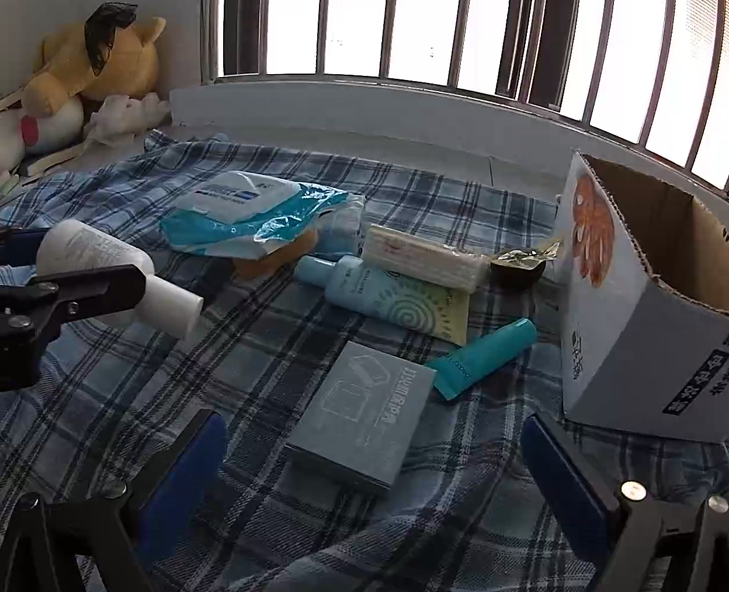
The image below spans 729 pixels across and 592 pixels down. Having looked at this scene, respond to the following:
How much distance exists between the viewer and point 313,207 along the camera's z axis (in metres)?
0.215

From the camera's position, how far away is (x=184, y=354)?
0.174 metres

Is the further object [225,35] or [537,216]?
[225,35]

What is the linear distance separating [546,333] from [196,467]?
211 millimetres

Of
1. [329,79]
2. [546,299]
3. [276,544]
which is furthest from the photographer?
[329,79]

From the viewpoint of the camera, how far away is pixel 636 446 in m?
0.144

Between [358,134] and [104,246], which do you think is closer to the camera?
[104,246]

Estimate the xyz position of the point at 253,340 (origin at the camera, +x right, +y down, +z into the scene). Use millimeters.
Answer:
(-63, 25, 197)

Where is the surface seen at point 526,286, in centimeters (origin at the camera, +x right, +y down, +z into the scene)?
(11.8, -0.7, 24.4)

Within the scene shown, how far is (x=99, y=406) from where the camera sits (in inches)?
5.86

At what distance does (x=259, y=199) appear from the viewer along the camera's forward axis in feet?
0.725

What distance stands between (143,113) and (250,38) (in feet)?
0.910

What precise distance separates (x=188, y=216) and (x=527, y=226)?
30.6 centimetres

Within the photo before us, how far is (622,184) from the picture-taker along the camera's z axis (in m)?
0.247

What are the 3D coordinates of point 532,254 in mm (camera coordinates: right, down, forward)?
(117, -30, 231)

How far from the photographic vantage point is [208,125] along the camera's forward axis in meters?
0.623

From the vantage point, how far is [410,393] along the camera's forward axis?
153 mm

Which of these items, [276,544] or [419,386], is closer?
[276,544]

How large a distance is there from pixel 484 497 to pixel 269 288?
0.178m

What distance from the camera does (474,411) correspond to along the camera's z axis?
0.530 feet

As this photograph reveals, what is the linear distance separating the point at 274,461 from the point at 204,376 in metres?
0.061

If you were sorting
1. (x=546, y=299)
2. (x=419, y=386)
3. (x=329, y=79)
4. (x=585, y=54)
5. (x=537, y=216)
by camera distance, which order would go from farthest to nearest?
(x=329, y=79) > (x=585, y=54) > (x=537, y=216) > (x=546, y=299) > (x=419, y=386)

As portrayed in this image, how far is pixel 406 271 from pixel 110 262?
16.3cm
